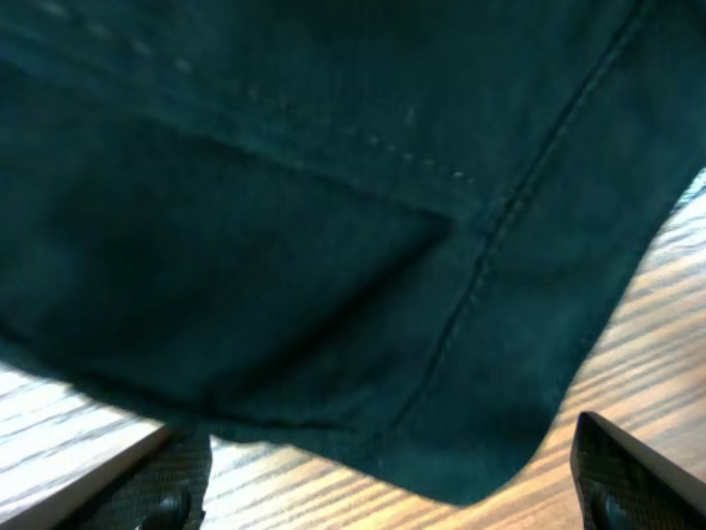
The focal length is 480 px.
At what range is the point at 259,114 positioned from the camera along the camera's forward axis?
0.08 metres

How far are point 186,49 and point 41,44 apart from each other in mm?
18

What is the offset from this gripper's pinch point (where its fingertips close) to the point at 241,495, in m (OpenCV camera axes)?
(-0.036, 0.025, 0.030)

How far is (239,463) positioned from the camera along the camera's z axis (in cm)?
11.7

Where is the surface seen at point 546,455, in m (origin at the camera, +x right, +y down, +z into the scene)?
(0.066, 0.065, 0.156)

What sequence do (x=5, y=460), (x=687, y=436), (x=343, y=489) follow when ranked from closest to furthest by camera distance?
(x=5, y=460), (x=343, y=489), (x=687, y=436)

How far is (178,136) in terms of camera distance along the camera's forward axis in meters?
0.07

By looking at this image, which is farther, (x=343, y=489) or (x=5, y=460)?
(x=343, y=489)

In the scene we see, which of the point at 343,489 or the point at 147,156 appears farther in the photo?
the point at 343,489

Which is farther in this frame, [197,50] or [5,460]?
[5,460]

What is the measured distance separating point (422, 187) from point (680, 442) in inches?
6.90

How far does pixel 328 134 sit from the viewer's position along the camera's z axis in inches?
3.16

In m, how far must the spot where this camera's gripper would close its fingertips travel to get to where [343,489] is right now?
0.05

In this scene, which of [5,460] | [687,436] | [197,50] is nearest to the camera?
[197,50]

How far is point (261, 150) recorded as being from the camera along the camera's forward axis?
3.12 inches

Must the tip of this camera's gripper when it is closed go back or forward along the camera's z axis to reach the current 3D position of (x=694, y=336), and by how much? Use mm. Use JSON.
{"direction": "forward", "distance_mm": 49}

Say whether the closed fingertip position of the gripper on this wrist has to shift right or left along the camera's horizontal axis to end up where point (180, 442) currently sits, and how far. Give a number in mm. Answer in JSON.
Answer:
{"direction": "left", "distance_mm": 37}

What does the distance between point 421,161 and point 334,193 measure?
1.7cm

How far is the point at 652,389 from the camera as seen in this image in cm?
15.3

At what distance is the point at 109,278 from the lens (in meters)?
0.08

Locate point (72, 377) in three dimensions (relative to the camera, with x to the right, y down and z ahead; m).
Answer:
(-0.050, 0.020, 0.090)

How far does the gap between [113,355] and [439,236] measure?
2.52 inches

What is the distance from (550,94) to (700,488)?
2.65 inches

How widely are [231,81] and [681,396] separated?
0.18m

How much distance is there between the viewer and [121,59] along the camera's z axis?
0.07 meters

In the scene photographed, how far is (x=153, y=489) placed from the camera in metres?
0.08

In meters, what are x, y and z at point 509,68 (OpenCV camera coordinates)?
(0.027, -0.034, 0.081)
